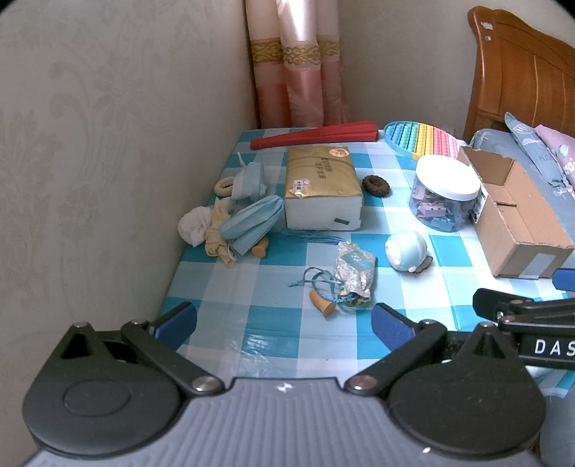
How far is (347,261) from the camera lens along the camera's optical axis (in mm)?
286

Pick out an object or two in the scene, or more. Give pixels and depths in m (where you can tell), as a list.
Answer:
- beige hair tie (225, 187)
- red folded fan (316, 135): 0.529 m
- gold-wrapped tissue pack (322, 187): 0.316 m
- blue checked tablecloth (273, 316): 0.270 m
- patterned sachet (354, 271): 0.272 m
- pale blue squishy toy (406, 252): 0.267 m

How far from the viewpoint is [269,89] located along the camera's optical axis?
65.2 cm

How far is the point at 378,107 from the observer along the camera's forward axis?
112.1 centimetres

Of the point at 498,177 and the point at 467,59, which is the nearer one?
the point at 498,177

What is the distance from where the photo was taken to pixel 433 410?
4.4 centimetres

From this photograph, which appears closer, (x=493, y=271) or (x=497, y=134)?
(x=493, y=271)

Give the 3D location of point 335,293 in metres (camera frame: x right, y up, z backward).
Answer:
(0.054, -0.057, -0.284)

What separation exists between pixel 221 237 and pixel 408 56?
3.953 feet

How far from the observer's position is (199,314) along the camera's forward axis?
276 mm

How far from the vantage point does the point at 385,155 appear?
19.14 inches

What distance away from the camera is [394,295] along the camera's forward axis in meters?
0.273

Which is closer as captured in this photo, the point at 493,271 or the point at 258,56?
the point at 493,271

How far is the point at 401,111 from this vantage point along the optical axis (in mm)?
1111

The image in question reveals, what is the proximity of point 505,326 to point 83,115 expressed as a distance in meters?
0.296

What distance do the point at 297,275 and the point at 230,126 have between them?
37.6 cm

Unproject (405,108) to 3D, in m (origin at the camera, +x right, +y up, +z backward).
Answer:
(0.589, 0.648, -1.095)

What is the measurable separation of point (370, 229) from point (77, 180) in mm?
338
